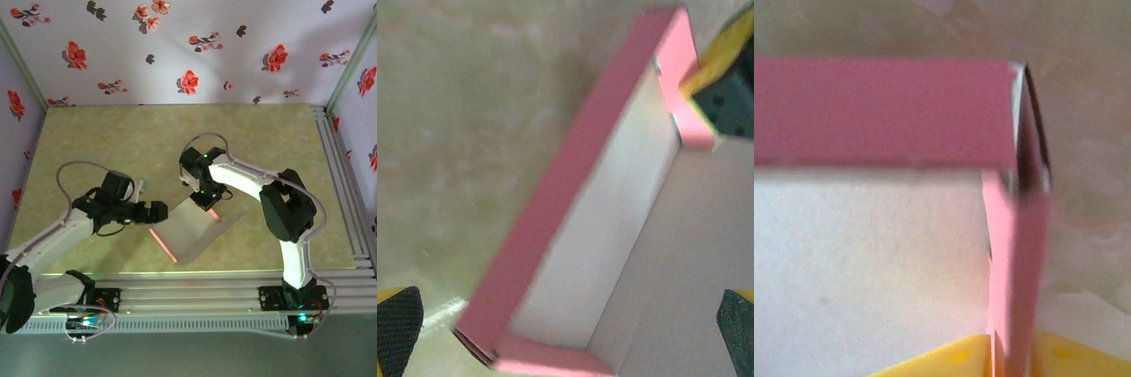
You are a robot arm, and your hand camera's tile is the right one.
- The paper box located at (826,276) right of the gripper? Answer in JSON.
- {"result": false}
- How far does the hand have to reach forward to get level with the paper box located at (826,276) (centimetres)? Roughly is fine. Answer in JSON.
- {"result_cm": 3}
